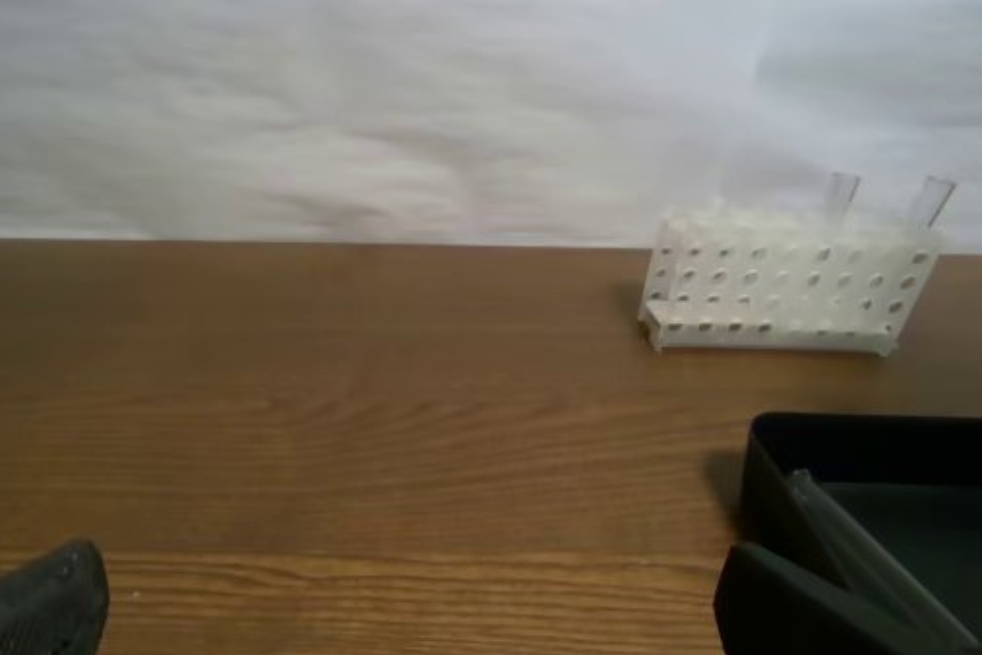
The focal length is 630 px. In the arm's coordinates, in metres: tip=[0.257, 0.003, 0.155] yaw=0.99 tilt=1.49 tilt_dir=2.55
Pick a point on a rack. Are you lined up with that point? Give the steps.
Rack: pixel (785, 285)
Going straight down, the gripper lands: below the image
Error right in the image ≈ 0.249 m
Error up in the image ≈ 0.355 m
Image right, in the arm's axes = (cos(yaw), sin(yaw)) = (cos(0.99), sin(0.99)) = (0.549, 0.836)
Image up, in the arm's axes = (-sin(yaw), cos(yaw)) = (-0.836, 0.549)
Move = error right × image right + error up × image up = 0.249 × (0.549, 0.836) + 0.355 × (-0.836, 0.549) = (-0.160, 0.403) m
Goal = tip + move = (0.257, 0.003) + (-0.160, 0.403) = (0.097, 0.406) m
Length of the move = √((-0.160)² + 0.403²) = 0.434 m
Lined up (within 0.02 m)? 0.434 ≥ 0.02, so no
